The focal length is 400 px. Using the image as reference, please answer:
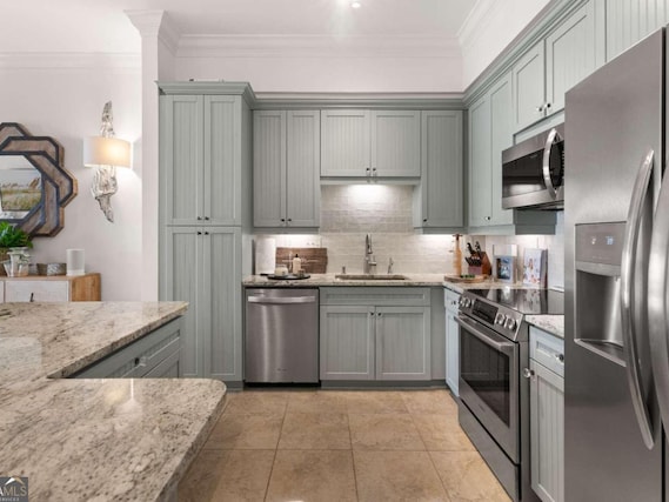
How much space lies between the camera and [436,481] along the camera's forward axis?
2.20 m

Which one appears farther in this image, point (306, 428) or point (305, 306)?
point (305, 306)

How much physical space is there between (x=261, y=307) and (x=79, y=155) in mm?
2480

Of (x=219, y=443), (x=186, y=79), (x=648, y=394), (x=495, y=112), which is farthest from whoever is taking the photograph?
(x=186, y=79)

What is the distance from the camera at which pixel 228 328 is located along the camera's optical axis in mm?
3412

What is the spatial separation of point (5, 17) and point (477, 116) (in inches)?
161

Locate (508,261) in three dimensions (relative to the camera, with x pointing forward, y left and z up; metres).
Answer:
(3.32, -1.43, -0.09)

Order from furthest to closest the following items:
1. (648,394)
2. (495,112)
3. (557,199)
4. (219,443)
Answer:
1. (495,112)
2. (219,443)
3. (557,199)
4. (648,394)

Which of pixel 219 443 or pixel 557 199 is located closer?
pixel 557 199

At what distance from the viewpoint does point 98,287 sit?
3.92m

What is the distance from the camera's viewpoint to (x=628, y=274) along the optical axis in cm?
100

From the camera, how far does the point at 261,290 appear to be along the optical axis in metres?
3.44

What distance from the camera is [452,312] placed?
325cm

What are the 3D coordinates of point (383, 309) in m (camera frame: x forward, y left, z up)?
(3.46, -0.42, -0.51)

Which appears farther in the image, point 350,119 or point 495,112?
point 350,119

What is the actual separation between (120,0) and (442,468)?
405 cm

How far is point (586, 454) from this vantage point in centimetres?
127

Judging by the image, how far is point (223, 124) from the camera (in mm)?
3376

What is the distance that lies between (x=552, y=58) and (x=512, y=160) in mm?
601

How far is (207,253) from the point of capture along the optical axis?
3.40 meters

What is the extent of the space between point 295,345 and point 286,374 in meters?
0.27

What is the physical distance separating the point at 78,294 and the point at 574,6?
4256 millimetres

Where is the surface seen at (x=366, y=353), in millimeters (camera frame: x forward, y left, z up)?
(3475, -274, -887)
